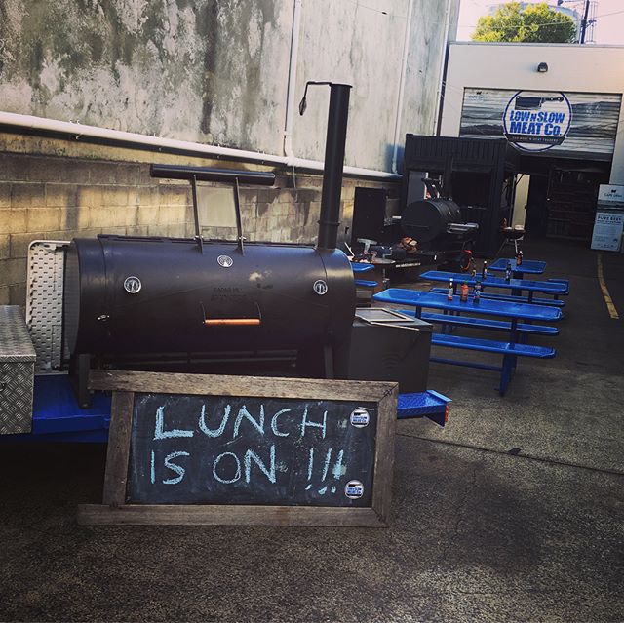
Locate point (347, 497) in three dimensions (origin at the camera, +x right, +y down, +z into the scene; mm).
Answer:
(183, 960, 4207)

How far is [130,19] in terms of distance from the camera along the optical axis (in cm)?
801

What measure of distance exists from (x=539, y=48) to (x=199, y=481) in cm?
2406

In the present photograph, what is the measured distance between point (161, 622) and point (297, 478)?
1115mm

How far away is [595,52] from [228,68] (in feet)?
58.1

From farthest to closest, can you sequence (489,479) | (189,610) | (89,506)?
1. (489,479)
2. (89,506)
3. (189,610)

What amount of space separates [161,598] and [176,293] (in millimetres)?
1730

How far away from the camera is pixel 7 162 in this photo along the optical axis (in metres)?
6.31

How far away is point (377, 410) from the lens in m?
4.25

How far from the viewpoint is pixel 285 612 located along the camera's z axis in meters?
3.42

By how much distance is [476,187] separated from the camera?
2016 centimetres

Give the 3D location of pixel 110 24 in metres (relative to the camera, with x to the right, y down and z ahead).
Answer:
(-1.90, -2.70, 7.69)

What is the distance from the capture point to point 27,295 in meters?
4.84

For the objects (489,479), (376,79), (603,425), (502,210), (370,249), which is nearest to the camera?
(489,479)

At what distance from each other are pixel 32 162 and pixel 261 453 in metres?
3.76

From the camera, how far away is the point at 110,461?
3926mm

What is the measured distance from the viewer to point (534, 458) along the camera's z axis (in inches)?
224

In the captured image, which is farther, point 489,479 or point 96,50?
point 96,50

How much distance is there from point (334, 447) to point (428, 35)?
19047 millimetres

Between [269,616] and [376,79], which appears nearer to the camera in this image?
[269,616]

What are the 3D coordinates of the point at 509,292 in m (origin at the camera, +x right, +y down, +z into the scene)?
(3.39, -0.32, 14.02)

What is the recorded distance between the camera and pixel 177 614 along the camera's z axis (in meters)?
3.33

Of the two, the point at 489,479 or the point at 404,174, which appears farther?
the point at 404,174
